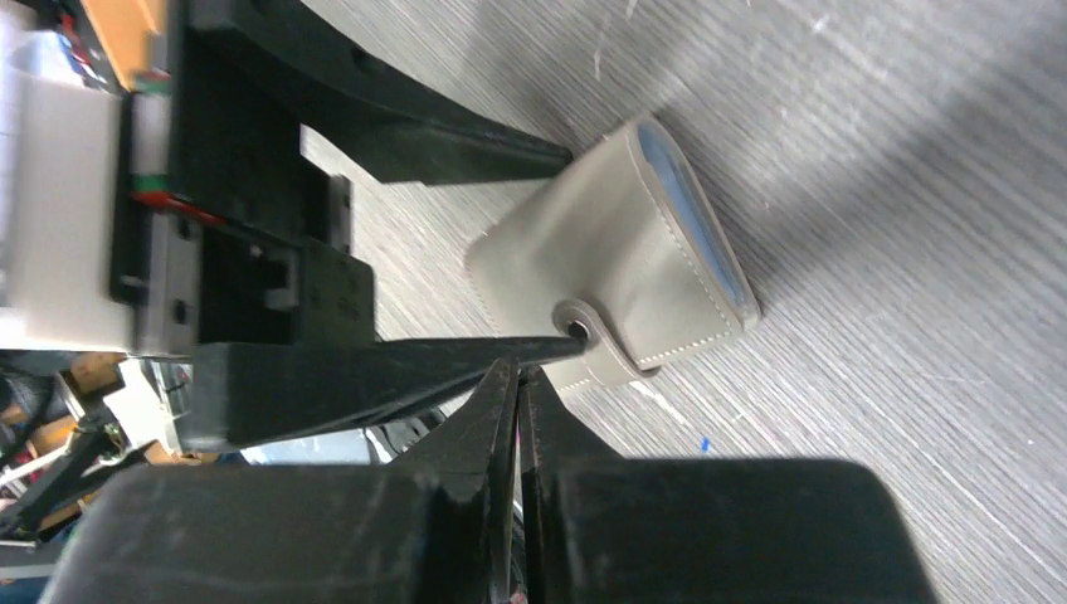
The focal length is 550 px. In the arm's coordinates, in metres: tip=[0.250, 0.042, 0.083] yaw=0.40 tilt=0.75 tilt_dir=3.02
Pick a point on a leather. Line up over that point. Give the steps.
Leather: pixel (605, 254)
Where the gripper would land: (612, 304)
Error right in the picture ≈ -0.004 m
Error up in the picture ≈ 0.017 m
Picture right, in the arm's axes = (cos(yaw), sin(yaw)) = (cos(0.40), sin(0.40)) = (0.921, 0.389)
Picture up, in the arm's axes = (-sin(yaw), cos(yaw)) = (-0.389, 0.921)
Move = error right × picture right + error up × picture up = -0.004 × (0.921, 0.389) + 0.017 × (-0.389, 0.921) = (-0.010, 0.014) m
Goal = tip + move = (0.250, 0.042) + (-0.010, 0.014) = (0.240, 0.056) m
Length of the move = √((-0.010)² + 0.014²) = 0.017 m
Already lined up (within 0.02 m)? 0.017 < 0.02, so yes
